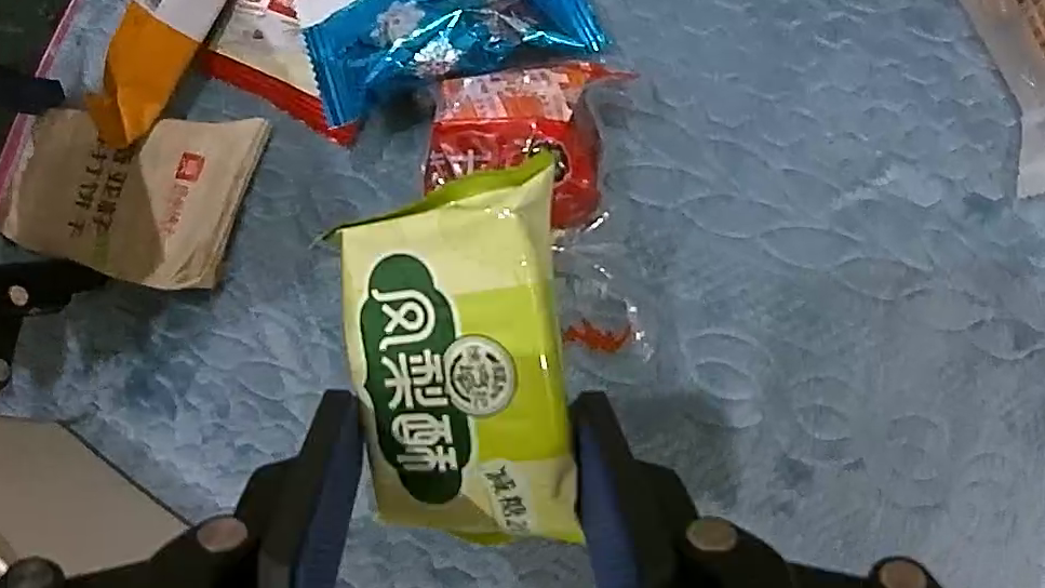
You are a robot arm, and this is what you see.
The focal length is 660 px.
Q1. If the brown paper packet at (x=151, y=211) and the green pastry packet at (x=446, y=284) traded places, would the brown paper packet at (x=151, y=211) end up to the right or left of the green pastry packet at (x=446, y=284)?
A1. right

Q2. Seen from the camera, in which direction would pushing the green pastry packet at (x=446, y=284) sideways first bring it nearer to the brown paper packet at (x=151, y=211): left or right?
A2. left

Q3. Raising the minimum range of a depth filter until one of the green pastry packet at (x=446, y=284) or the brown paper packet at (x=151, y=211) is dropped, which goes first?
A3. the green pastry packet

